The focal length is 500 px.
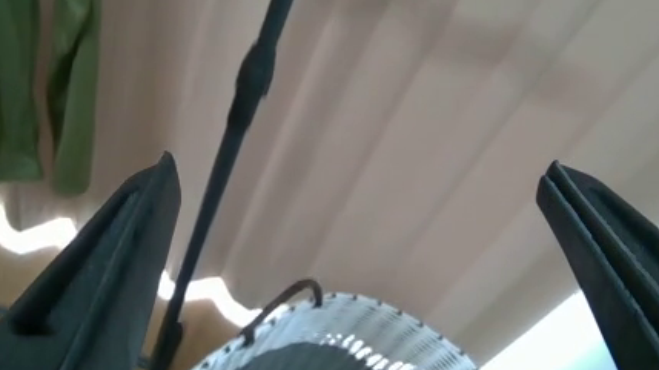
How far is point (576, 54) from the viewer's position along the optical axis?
68.5 centimetres

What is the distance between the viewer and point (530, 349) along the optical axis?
3.216ft

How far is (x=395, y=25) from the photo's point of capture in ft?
2.232

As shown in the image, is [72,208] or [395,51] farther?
[72,208]

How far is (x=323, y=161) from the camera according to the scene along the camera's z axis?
33.15 inches

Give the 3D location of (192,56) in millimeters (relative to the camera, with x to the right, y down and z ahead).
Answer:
(-199, -189, 733)

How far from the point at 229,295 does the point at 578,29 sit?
84.7 centimetres

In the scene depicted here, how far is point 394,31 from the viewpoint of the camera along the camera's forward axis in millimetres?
685

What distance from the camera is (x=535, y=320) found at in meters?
0.977

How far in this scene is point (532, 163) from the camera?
32.02 inches

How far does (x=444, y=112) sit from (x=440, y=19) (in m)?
0.148

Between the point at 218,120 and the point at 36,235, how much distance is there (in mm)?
512

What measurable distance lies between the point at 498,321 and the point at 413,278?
205mm

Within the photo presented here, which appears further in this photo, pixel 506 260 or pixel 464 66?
pixel 506 260

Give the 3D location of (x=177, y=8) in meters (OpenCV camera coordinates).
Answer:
(-0.207, -0.242, 0.686)

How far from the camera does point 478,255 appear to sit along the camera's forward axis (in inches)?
38.26

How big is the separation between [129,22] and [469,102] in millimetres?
503

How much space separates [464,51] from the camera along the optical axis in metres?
0.697

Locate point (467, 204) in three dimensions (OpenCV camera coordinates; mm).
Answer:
(246, 36, 884)

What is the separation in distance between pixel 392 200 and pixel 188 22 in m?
0.443
